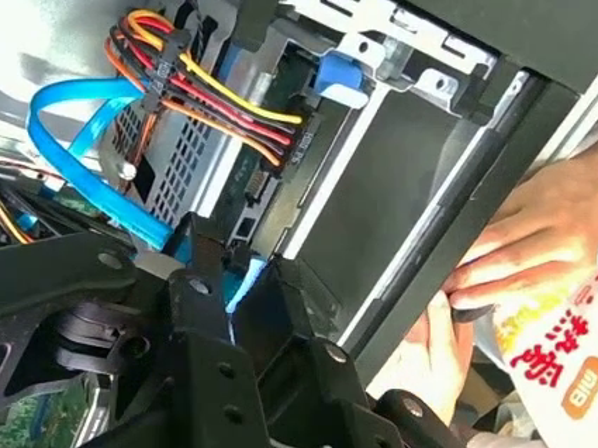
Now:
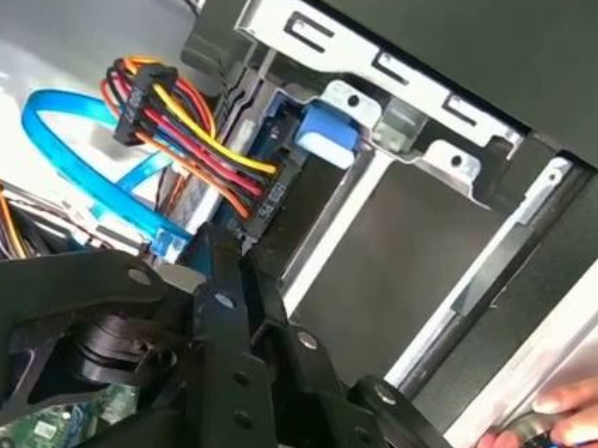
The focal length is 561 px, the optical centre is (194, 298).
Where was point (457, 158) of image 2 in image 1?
[441, 81]
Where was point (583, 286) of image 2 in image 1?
hidden
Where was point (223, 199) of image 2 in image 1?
[244, 147]
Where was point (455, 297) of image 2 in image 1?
[441, 195]
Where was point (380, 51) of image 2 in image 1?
[397, 7]
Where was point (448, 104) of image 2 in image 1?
[445, 44]
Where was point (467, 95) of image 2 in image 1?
[460, 34]
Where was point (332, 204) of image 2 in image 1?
[341, 135]
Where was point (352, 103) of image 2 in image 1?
[362, 49]
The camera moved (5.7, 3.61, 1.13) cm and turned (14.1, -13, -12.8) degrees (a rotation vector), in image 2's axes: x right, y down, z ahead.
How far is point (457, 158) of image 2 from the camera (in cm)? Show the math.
Match in image 1: (441, 81)
Lens distortion: small
Without the rotation = (441, 81) rotated by (-14.1, 13, 12.8) degrees = (626, 287)
Parallax in x = 626 - 457 = 169 px
Pixels from centre = 626 - 194 = 432 px
Depth = (focal length * move right - pixels from centre * move ahead) / parallax = (561 * 5.7 - 432 * 1.13) / 169 = (3197.7 - 488.16) / 169 = 2709.54 / 169 = 16.0 cm
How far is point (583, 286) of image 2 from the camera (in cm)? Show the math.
Match in image 1: hidden, so can't triangulate
Estimated depth ≈ 35.7 cm
